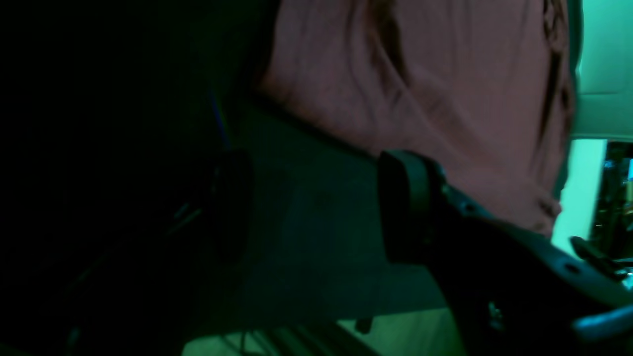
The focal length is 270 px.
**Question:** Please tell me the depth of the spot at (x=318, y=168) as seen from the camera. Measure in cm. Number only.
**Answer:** 16.0

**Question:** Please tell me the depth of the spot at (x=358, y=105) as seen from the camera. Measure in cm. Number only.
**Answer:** 17.0

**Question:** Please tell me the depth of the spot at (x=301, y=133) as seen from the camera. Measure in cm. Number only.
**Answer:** 15.0

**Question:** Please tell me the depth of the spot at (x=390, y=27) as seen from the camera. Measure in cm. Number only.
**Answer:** 18.1

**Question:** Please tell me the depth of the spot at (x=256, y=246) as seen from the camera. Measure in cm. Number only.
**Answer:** 14.0

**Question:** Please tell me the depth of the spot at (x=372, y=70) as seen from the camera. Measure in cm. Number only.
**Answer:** 17.6

